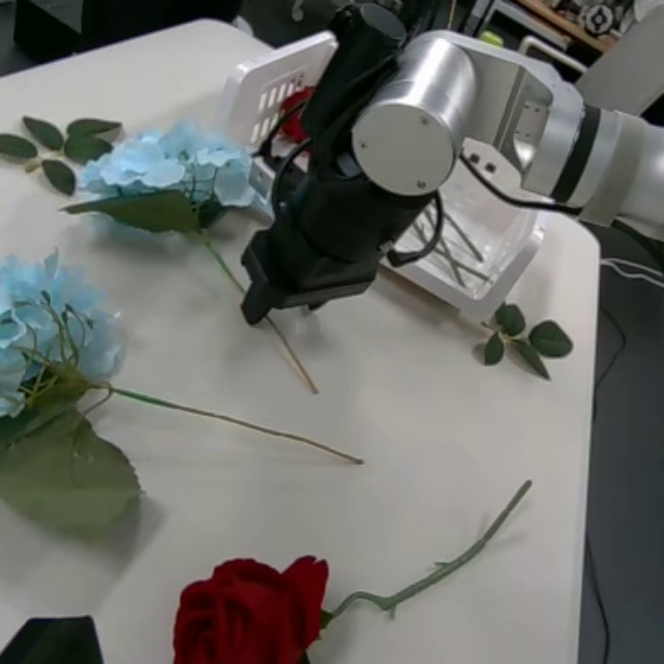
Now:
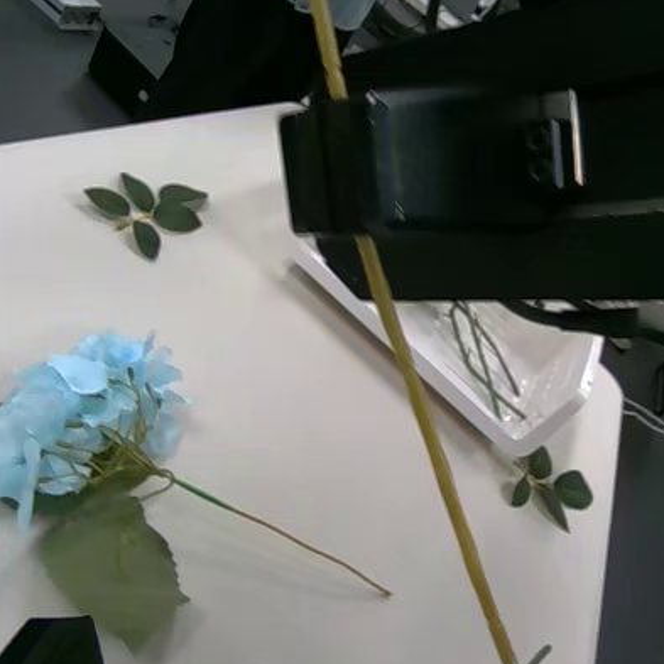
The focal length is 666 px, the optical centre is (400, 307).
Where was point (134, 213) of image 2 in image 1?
[42, 154]
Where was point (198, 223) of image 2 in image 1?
[114, 152]
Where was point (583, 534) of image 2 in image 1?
[566, 380]
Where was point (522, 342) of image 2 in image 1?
[482, 210]
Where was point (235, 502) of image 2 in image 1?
[189, 404]
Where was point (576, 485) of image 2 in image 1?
[553, 335]
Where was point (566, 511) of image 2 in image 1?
[545, 360]
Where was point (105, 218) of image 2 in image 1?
[13, 163]
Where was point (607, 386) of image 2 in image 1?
[582, 238]
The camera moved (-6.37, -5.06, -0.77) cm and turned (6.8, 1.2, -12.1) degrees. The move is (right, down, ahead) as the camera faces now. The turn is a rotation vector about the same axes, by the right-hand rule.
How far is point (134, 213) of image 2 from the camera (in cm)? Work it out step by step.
Match in image 1: (42, 154)
Lens distortion: small
Without the rotation = (42, 154) rotated by (-6.8, -1.2, 12.1) degrees = (65, 162)
Disparity in x = 65 − 134 = -69 px
Pixels from centre = 65 − 400 = -335 px
Depth = (focal length × move right − pixels from centre × move ahead) / disparity = (666 × (-6.37) − (-335) × (-0.77)) / (-69) = (-4242.42 − 257.95) / (-69) = -4500.37 / (-69) = 65.2 cm
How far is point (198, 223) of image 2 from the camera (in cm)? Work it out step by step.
Match in image 1: (114, 152)
Lens distortion: small
Without the rotation = (114, 152) rotated by (-6.8, -1.2, 12.1) degrees = (135, 175)
Disparity in x = 135 − 198 = -63 px
Pixels from centre = 135 − 400 = -265 px
Depth = (focal length × move right − pixels from centre × move ahead) / disparity = (666 × (-6.37) − (-265) × (-0.77)) / (-63) = (-4242.42 − 204.05) / (-63) = -4446.47 / (-63) = 70.6 cm
